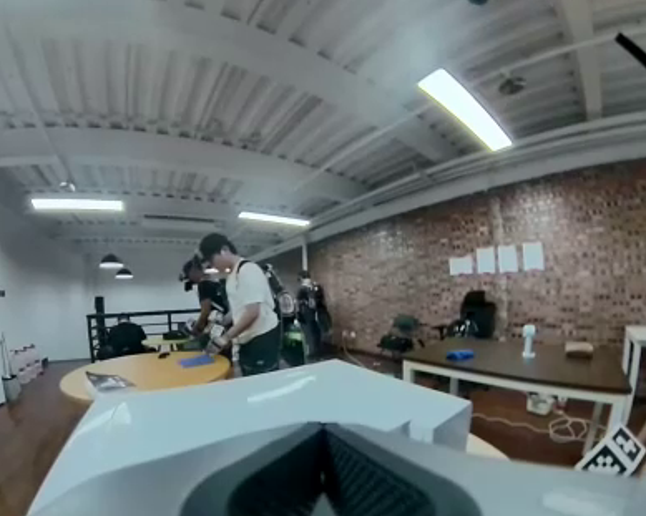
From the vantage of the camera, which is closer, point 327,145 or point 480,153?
point 480,153

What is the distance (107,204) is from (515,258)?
4.809m

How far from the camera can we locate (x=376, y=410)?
0.256 m

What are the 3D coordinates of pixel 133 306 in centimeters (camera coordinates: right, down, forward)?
(-379.9, 84.4, 421.5)

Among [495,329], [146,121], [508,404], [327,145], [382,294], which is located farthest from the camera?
[382,294]

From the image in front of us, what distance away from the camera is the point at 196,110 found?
217.1cm

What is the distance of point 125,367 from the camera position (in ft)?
3.786

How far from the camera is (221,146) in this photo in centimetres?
276.8

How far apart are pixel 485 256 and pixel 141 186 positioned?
491.1 centimetres

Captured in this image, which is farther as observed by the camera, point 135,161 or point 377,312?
point 377,312

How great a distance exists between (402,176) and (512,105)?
76.07 inches

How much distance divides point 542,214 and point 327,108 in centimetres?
248.3

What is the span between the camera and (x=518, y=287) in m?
2.365

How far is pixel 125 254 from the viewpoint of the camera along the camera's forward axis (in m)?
4.342

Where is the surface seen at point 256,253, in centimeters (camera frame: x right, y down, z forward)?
(-152.9, -13.9, 570.0)

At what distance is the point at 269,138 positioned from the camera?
2.822 m

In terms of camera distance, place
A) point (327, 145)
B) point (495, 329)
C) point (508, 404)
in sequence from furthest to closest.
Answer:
point (327, 145)
point (495, 329)
point (508, 404)

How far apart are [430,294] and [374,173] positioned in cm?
198.7

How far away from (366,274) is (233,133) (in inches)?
113.23

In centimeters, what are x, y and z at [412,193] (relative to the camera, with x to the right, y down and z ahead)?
(129.9, -96.7, 358.3)

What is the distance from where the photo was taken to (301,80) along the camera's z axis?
1.631 metres

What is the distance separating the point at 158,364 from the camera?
1.281 metres

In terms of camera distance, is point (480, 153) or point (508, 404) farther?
point (480, 153)
